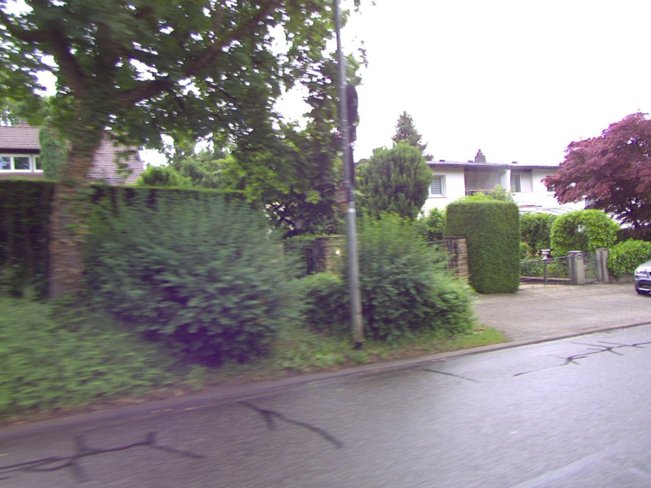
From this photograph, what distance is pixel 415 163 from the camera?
656 inches

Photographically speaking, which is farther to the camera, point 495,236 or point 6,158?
point 6,158

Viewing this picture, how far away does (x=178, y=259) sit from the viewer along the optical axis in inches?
206

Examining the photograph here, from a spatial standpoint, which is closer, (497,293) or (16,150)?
(497,293)

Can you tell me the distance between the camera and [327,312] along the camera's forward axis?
8259 mm

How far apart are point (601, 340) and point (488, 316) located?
2.34 metres

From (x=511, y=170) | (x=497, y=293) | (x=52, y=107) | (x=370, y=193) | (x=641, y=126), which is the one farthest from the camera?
(x=511, y=170)

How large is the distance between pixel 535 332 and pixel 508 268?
20.0 ft

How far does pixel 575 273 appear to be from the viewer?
667 inches

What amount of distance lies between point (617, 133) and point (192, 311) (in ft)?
68.6

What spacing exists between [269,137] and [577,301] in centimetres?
934

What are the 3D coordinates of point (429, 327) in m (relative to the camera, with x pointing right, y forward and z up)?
(1.71, 7.90, -1.33)

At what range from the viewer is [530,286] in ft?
49.1

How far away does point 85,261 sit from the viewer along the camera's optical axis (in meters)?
6.15

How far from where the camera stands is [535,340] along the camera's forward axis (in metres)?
7.99

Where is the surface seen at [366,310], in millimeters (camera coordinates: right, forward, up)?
(630, 7370, -1001)

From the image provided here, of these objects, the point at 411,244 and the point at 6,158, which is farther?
the point at 6,158

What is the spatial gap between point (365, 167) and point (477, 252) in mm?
5629

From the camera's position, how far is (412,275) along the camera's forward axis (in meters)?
7.08

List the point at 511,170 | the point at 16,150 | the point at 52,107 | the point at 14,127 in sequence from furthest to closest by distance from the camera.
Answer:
the point at 511,170 → the point at 14,127 → the point at 16,150 → the point at 52,107

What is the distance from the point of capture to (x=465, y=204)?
13791 mm

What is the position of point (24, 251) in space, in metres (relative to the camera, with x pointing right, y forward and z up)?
(-5.43, 7.93, -0.13)

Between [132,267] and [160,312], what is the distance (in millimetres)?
827
